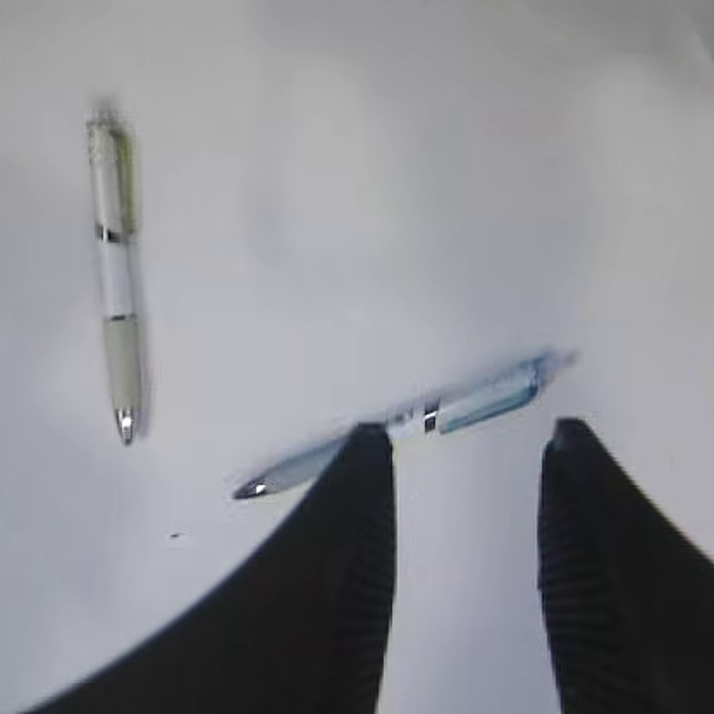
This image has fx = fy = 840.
lateral correction for the pen at (110, 145): left 14.4 cm
the pen at (110, 145) approach depth from the fingertips: 25.2 cm
